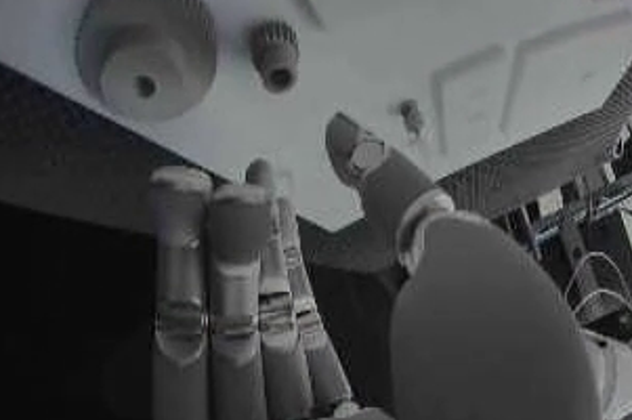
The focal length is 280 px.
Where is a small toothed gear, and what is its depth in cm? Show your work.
Position in the image: (274, 49)
Edges: (275, 22), (275, 93)
Apparent size = 93 - 22 = 71 px
True size ≈ 2.7 cm
Distance from the camera = focal length × true size / apparent size = 280 × 2.7 / 71 = 10.6 cm
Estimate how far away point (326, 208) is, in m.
0.310
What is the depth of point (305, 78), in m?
0.143
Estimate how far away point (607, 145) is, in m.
0.409
